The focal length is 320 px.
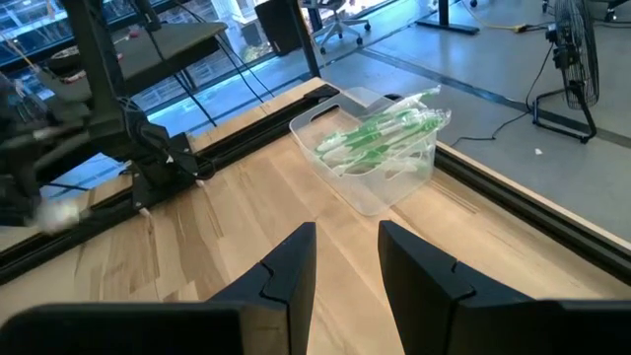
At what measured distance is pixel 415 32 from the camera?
10.569ft

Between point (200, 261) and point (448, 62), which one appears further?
point (448, 62)

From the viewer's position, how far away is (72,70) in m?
0.936

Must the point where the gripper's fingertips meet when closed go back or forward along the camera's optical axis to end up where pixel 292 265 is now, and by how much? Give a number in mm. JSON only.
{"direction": "back", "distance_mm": 38}

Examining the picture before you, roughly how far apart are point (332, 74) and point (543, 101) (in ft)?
5.748

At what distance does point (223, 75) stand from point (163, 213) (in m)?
3.357

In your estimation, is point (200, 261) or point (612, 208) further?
point (612, 208)

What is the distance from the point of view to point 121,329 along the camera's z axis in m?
0.034

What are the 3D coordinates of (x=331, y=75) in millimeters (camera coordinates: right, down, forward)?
(94, -959, 2988)

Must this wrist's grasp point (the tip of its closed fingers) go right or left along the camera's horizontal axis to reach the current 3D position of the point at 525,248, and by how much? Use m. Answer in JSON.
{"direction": "right", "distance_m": 0.203}

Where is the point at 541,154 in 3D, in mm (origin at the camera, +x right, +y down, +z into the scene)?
(1073, -113, 1537)

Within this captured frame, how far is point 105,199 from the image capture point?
602 mm

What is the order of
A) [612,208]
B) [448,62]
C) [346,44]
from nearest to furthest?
[612,208], [448,62], [346,44]

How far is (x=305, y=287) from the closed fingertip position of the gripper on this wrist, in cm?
3.7

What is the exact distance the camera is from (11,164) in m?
0.304

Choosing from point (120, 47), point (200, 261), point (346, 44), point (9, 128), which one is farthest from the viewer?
point (346, 44)

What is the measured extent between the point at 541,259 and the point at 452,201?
0.115 metres

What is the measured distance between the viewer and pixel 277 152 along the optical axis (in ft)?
1.971

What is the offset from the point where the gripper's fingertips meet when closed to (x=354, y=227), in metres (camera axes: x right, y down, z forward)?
(0.032, 0.046, 0.306)

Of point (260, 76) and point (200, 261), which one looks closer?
point (200, 261)

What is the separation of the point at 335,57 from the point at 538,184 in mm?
2372

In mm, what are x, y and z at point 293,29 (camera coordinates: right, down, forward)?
(-297, -1546, 3302)

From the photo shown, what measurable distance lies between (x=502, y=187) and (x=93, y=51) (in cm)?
58.8

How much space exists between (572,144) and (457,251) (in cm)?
161.1

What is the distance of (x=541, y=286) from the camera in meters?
0.297

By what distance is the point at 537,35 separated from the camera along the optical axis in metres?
2.452

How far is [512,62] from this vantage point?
2.262 metres
